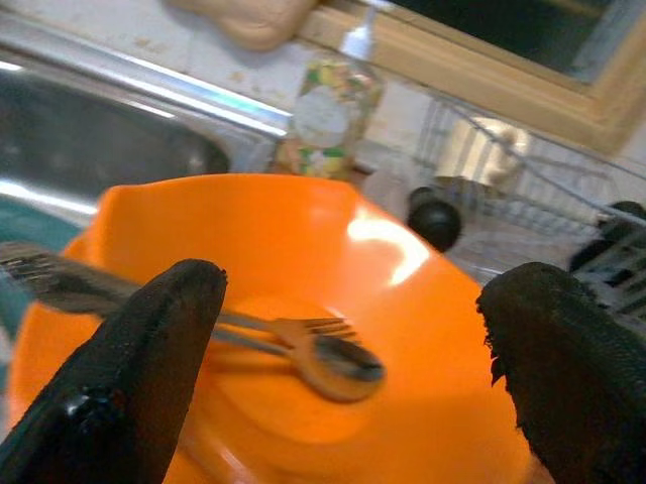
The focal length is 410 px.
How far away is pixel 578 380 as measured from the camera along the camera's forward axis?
0.222ft

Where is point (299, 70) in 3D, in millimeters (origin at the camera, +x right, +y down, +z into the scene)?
(-28, -213, 517)

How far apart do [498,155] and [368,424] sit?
33.6 centimetres

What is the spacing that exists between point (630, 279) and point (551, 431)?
0.356 metres

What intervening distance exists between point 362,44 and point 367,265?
24.6cm

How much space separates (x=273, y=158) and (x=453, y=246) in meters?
0.225

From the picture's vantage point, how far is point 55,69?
463mm

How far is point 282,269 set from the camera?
0.798ft

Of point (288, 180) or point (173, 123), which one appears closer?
point (288, 180)

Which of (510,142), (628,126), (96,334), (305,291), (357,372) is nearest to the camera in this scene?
(96,334)

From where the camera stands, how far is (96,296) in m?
0.124

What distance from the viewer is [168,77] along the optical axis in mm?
508

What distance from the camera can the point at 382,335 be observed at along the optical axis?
0.237m

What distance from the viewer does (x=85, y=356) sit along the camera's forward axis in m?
0.062

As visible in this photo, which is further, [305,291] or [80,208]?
[80,208]

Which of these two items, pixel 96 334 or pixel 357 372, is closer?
pixel 96 334

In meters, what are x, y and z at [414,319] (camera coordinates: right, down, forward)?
(0.053, 0.047, 0.234)

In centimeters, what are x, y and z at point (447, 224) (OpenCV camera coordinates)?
(10.1, -1.0, 32.5)

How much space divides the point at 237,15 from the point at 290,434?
45.9 cm

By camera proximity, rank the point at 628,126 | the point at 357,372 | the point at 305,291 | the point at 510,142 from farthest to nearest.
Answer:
the point at 628,126, the point at 510,142, the point at 305,291, the point at 357,372

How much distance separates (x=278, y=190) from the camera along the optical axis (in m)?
0.248

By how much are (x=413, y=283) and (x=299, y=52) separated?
14.90 inches

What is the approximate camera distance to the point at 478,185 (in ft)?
1.432
